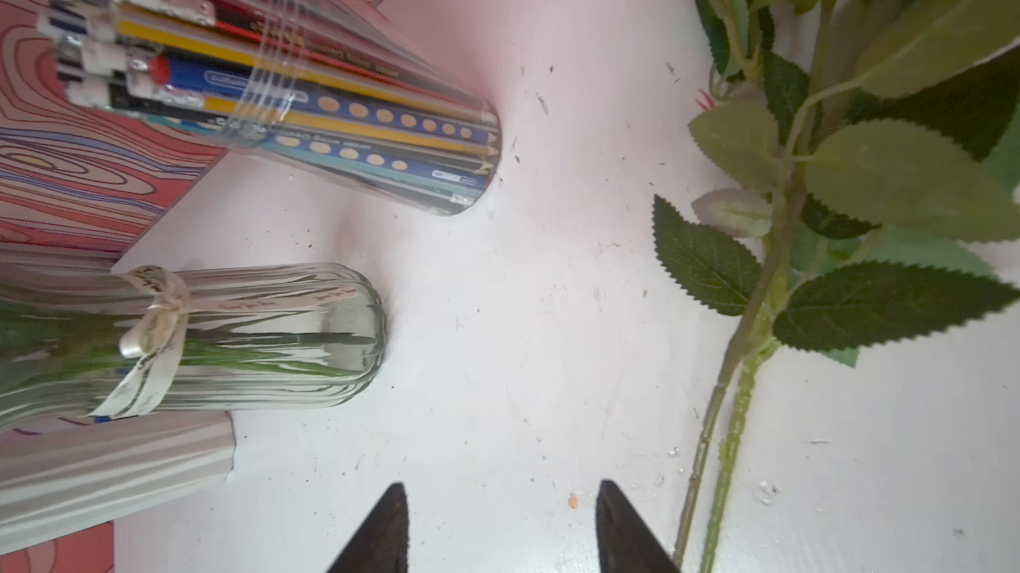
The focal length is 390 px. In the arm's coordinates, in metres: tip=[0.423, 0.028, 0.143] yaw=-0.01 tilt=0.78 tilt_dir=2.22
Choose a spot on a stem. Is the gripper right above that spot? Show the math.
Stem: at (762, 355)
Where the gripper would land: (634, 412)
Error right in the picture ≈ 0.059 m
Error up in the picture ≈ 0.031 m
Picture right, in the arm's axes = (cos(yaw), sin(yaw)) = (cos(-0.01), sin(-0.01)) = (1.000, -0.010)
Picture up, in the arm's axes = (-sin(yaw), cos(yaw)) = (0.010, 1.000)
Move = error right × picture right + error up × picture up = 0.059 × (1.000, -0.010) + 0.031 × (0.010, 1.000) = (0.059, 0.030) m
Goal = tip + move = (0.423, 0.028) + (0.059, 0.030) = (0.482, 0.058) m
Distance to move = √(0.059² + 0.030²) = 0.066 m
Lined up (within 0.02 m)? 0.066 ≥ 0.02, so no
